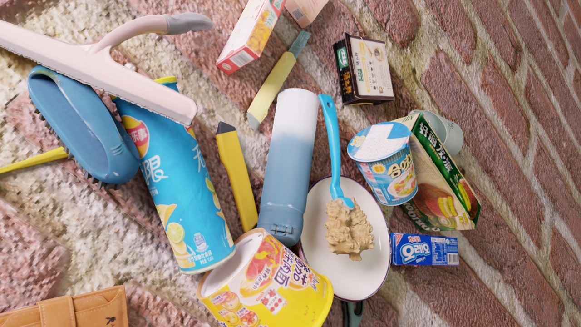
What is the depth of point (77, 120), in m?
0.379
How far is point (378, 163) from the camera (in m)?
0.613
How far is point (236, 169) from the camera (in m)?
0.553
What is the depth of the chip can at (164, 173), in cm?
46.6
